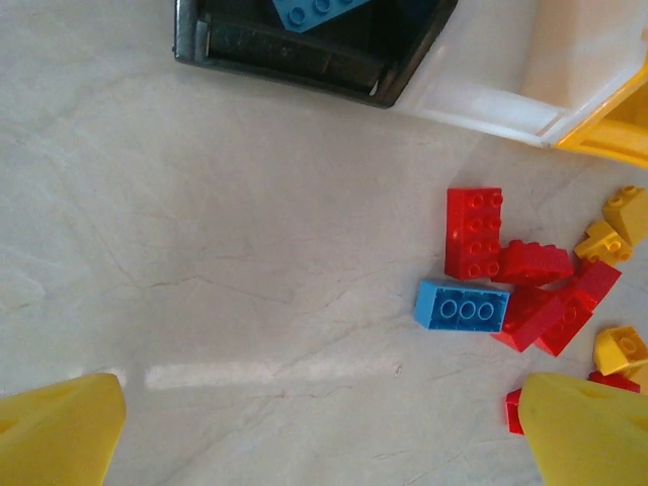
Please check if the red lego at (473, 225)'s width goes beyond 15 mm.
Yes
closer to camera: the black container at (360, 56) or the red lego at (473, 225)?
black container
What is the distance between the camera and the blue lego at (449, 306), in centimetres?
28
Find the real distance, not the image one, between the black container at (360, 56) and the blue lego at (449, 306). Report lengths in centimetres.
17
